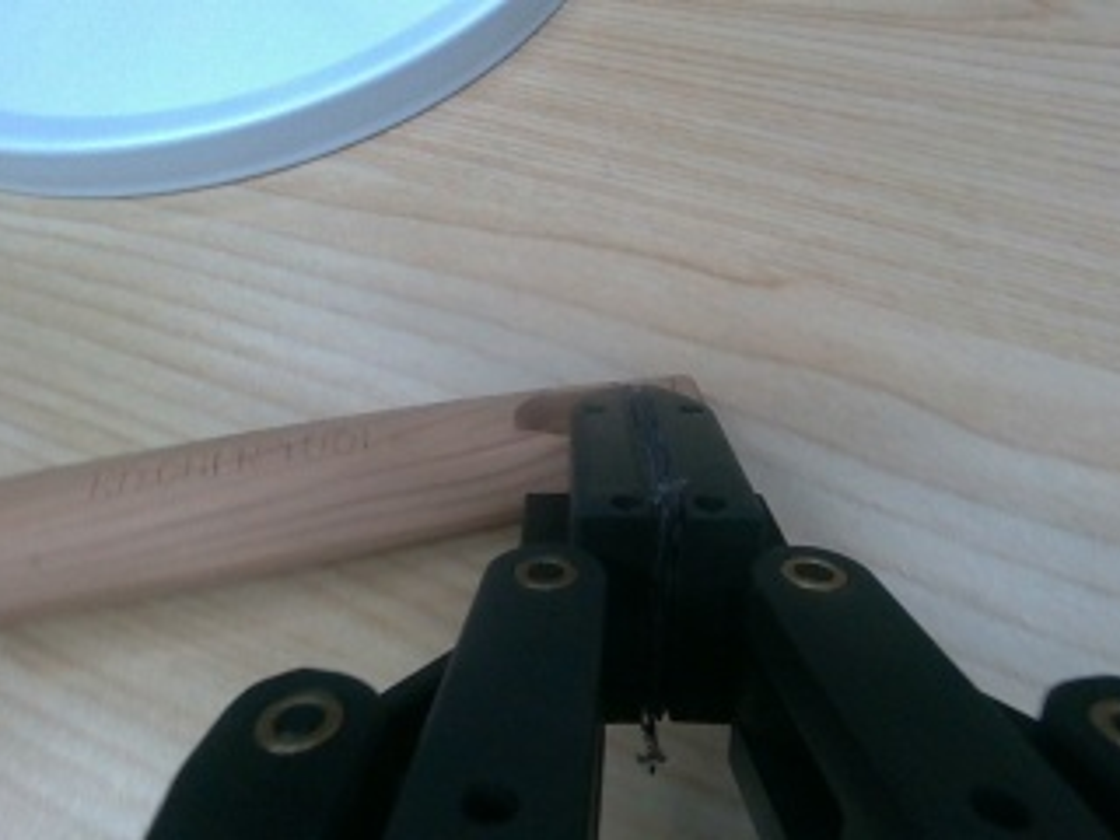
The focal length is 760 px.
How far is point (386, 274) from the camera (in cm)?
14.7
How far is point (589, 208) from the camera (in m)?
0.15
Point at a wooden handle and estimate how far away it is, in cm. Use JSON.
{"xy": [204, 502], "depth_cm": 11.0}
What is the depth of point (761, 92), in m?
0.16
